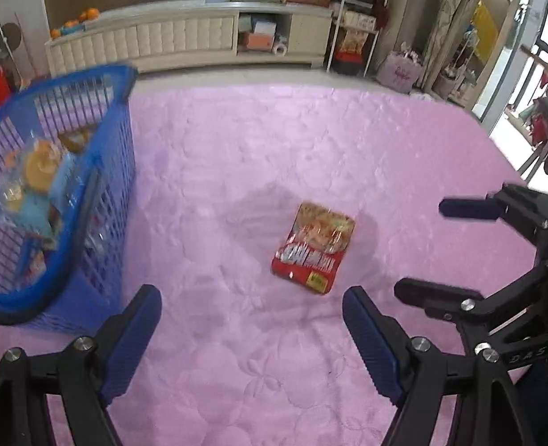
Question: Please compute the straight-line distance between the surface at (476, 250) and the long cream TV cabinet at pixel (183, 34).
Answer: Approx. 157.4 cm.

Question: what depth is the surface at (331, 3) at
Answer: Approx. 125.4 cm.

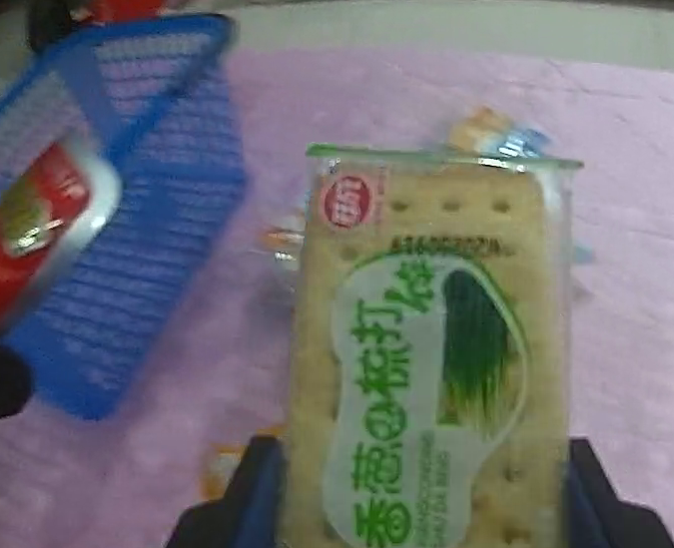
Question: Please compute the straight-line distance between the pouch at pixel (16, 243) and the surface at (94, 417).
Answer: Approx. 21.5 cm.

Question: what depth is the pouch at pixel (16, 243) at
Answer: Approx. 12.5 cm.

